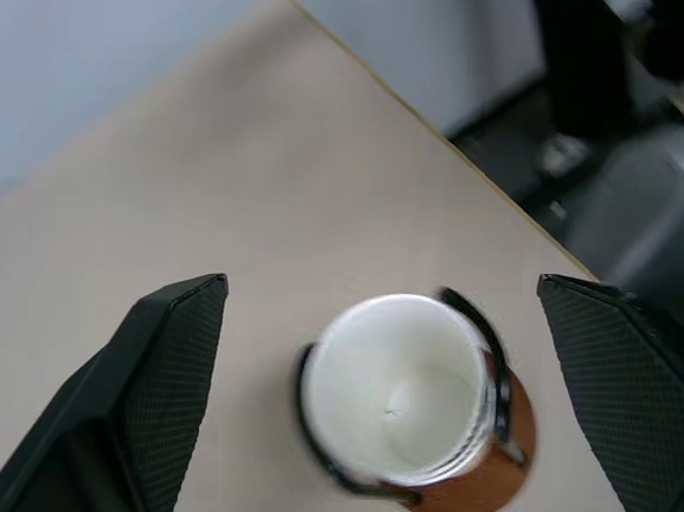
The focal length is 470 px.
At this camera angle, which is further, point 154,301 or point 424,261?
point 424,261

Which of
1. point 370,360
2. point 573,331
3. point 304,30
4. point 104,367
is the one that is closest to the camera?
point 104,367

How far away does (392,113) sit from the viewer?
1.342 feet

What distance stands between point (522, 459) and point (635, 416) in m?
0.21

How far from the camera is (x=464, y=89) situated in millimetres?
967

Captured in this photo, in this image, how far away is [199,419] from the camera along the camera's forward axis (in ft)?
0.28

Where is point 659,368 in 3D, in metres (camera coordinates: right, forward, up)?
(0.045, 0.067, -0.016)

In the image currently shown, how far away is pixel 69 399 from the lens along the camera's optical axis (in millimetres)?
59

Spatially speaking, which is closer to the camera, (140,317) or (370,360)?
(140,317)

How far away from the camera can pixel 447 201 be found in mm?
355

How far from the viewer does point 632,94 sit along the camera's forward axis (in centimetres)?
94.1

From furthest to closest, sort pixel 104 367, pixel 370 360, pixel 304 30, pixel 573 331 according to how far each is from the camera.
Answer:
pixel 304 30
pixel 370 360
pixel 573 331
pixel 104 367

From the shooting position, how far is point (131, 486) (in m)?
0.06

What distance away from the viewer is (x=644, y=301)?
7.8 cm

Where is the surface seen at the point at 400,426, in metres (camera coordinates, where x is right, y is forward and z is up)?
(0.032, 0.259, -0.094)

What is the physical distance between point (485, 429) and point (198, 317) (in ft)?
0.52

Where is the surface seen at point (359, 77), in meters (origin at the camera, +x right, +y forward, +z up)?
(0.016, 0.438, 0.167)

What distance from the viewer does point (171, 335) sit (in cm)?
7.1

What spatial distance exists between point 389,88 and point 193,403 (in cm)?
38.9

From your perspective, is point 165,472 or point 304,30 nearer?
point 165,472

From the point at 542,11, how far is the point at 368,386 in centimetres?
85.0

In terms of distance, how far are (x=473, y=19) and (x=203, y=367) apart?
959 millimetres
